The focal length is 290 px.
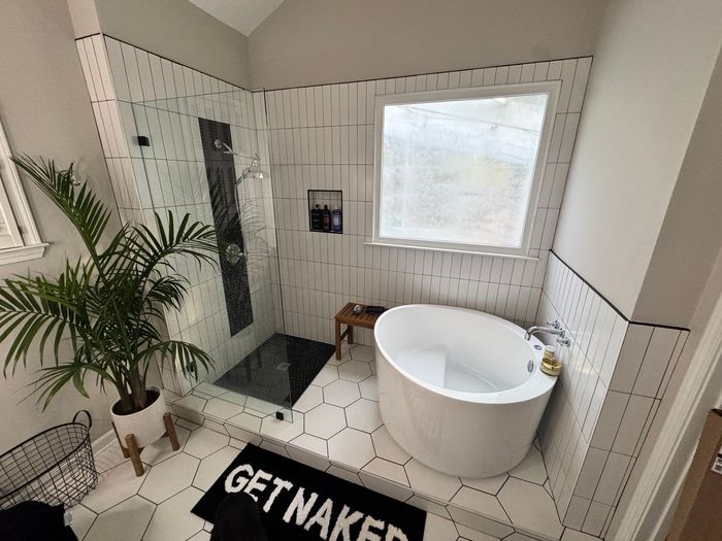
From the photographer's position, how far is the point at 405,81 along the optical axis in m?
1.91

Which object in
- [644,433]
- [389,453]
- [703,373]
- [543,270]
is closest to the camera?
[703,373]

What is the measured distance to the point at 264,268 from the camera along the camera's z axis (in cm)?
221

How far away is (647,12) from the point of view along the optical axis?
1082 millimetres

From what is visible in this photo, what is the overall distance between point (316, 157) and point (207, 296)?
4.37 ft

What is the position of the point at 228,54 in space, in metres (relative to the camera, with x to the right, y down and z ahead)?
(-0.95, -1.55, 2.05)

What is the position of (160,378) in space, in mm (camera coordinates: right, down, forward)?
(-1400, 756, 1994)

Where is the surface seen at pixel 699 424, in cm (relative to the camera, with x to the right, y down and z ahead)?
(109, 49, 92)

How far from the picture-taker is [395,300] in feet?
7.91

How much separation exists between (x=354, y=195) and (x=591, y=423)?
75.2 inches

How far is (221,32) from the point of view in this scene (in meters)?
1.97

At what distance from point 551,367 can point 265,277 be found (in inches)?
76.8

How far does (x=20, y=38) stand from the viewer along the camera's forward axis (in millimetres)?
1236

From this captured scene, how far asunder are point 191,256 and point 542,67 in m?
2.45

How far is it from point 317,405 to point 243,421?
47 cm

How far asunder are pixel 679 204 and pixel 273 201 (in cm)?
237

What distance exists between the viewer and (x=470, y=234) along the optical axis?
2.11 metres

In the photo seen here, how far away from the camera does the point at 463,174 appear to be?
203cm

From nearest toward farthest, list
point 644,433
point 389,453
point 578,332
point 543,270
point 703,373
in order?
1. point 703,373
2. point 644,433
3. point 578,332
4. point 389,453
5. point 543,270

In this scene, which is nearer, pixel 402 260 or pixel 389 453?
pixel 389 453

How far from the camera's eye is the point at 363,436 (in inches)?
68.6

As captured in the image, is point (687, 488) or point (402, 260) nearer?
point (687, 488)

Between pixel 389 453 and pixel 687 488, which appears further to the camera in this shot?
pixel 389 453
